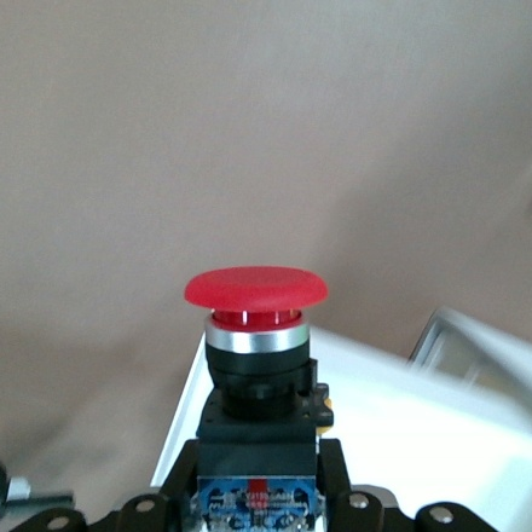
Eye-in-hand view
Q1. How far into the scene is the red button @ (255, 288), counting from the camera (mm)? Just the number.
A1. 127

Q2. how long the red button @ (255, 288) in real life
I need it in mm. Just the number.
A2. 39

